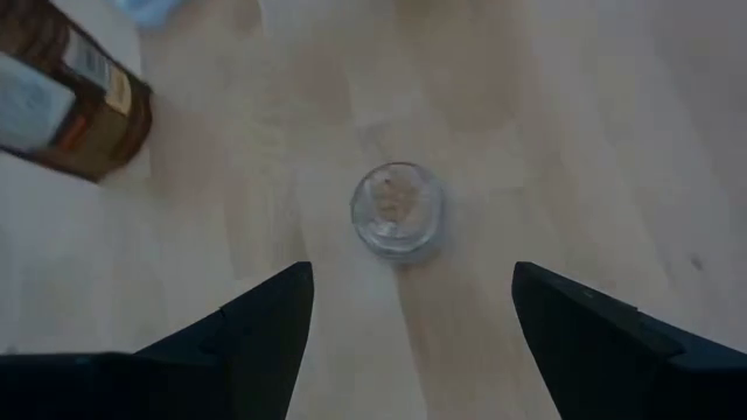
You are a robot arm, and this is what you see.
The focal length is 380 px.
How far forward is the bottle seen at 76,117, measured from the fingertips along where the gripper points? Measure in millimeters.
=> 102 millimeters
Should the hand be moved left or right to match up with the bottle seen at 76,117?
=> left
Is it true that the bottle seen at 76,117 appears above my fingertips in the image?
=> yes
